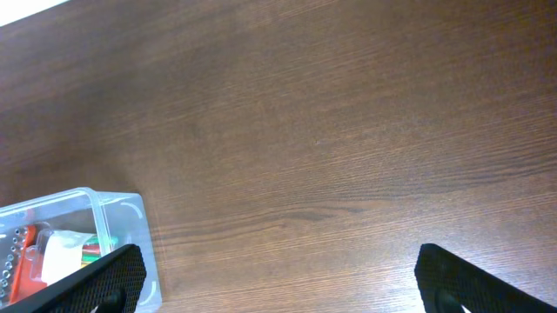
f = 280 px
Operator: Which direction, left or right, aligns the end effector with the container at (99, 214)?
Robot: Left for the container at (99, 214).
Operator: How far must I push the gripper forward so the fingertips line up with the container at (99, 214)?
Robot: The container at (99, 214): 18.0 cm.
